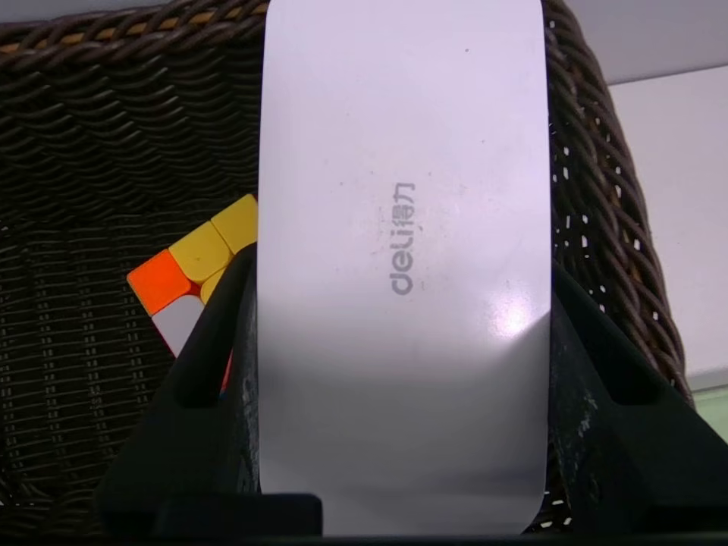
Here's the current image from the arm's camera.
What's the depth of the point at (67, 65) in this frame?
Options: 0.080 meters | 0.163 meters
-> 0.163 meters
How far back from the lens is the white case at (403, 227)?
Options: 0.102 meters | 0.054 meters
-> 0.102 meters
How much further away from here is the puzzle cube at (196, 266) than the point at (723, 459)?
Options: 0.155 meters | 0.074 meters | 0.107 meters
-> 0.107 meters
